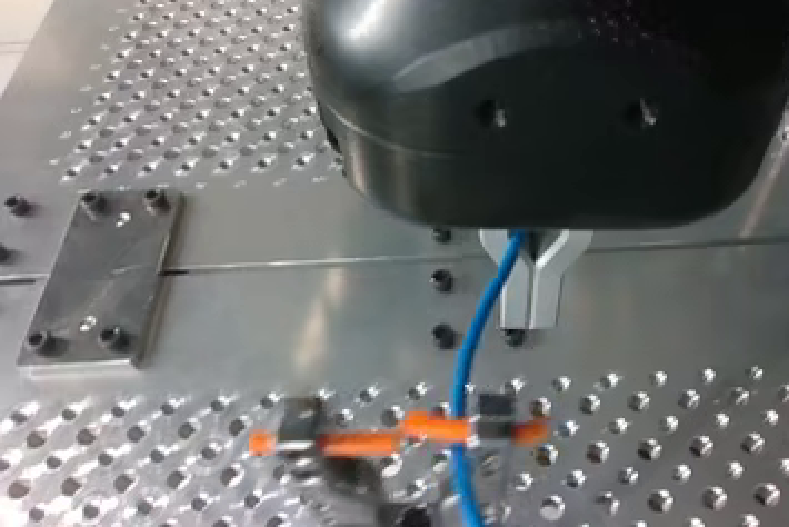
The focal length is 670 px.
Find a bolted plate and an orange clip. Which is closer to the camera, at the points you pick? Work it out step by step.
Bolted plate: pixel (101, 279), depth ≈ 31.0 cm
Orange clip: pixel (367, 441), depth ≈ 9.6 cm
Compare the depths: 9.6 < 31.0
Closer: orange clip
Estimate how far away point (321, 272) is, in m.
0.32
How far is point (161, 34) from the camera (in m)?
0.43
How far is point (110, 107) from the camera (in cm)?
38.6
